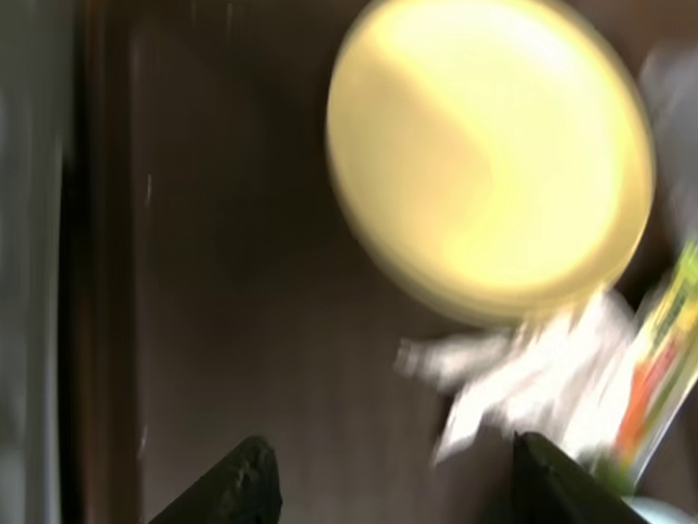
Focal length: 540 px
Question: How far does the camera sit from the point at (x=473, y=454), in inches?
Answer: 9.8 in

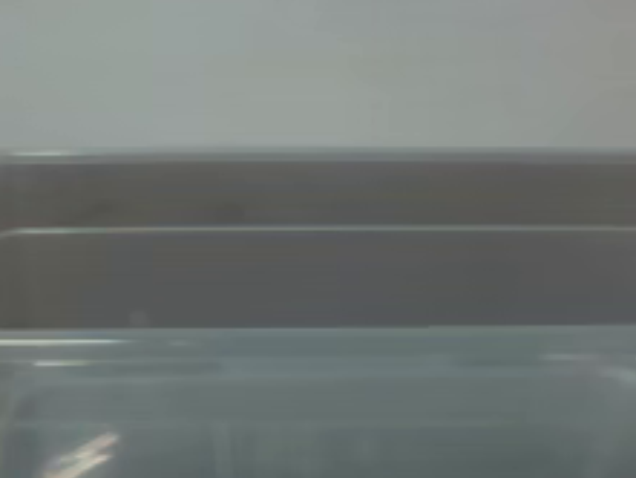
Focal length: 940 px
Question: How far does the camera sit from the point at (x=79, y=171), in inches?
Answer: 13.4 in

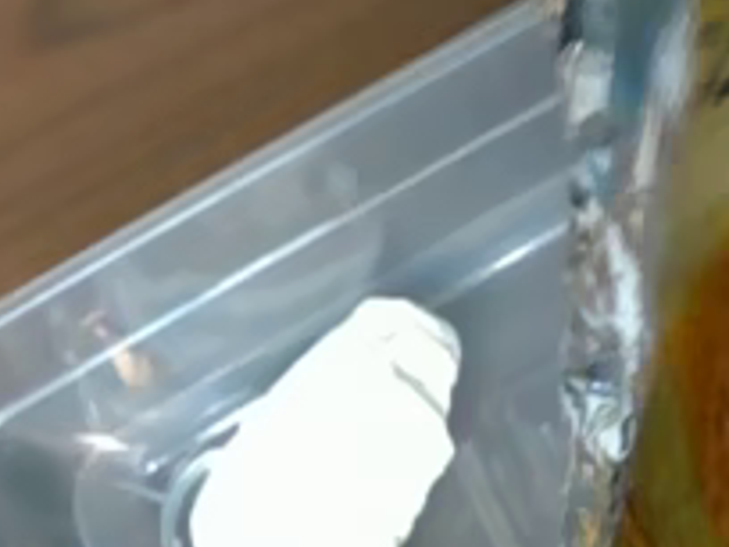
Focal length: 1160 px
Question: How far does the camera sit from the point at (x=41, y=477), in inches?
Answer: 11.3 in

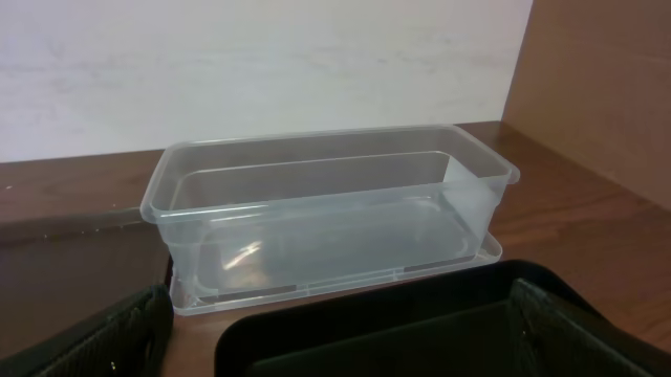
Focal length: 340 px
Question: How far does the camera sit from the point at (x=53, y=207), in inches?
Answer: 16.7 in

